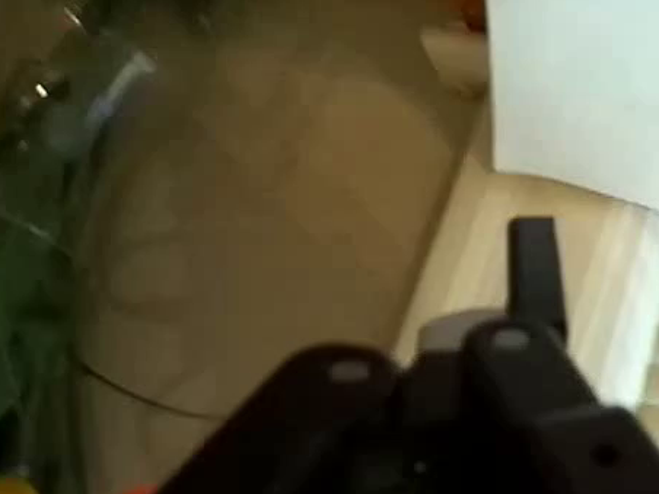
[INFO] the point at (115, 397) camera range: 69.6 cm
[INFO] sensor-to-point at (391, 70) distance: 67.3 cm
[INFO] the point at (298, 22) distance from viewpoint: 70.9 cm
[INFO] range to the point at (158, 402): 67.5 cm
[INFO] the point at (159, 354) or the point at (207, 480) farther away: the point at (159, 354)
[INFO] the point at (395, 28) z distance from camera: 68.0 cm
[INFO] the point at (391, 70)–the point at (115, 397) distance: 26.2 cm
